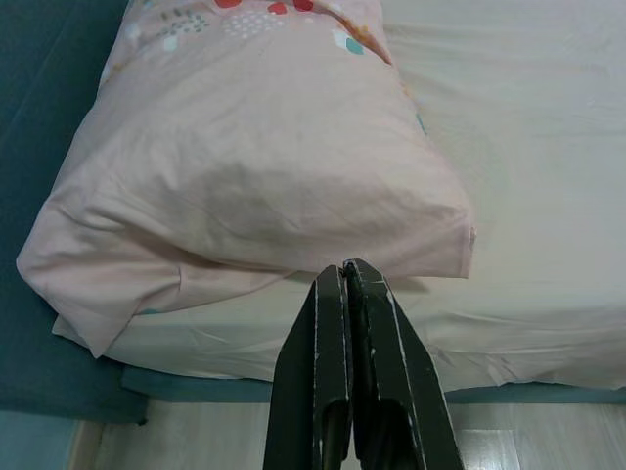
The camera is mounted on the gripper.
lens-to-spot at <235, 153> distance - 31.4 cm
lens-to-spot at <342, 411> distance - 6.7 cm
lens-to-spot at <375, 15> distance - 50.4 cm
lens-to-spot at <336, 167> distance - 30.8 cm
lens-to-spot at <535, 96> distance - 49.3 cm
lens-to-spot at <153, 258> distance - 37.7 cm
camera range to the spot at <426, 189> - 31.2 cm
